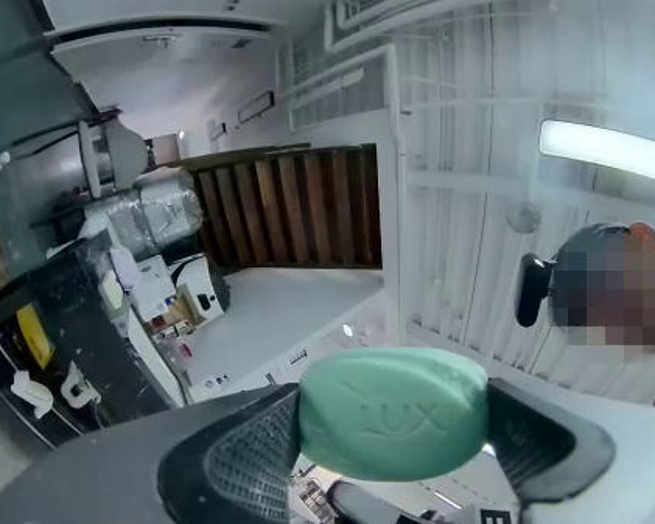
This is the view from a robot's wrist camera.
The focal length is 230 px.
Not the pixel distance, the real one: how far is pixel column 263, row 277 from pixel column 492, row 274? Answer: Around 2492 mm, point to point.
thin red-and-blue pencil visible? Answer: No
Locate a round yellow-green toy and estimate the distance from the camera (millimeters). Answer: I can't tell, because I don't see any round yellow-green toy.
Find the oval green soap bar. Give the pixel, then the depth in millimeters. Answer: column 392, row 414, 68 mm
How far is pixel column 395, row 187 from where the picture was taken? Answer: About 1820 mm from the camera.
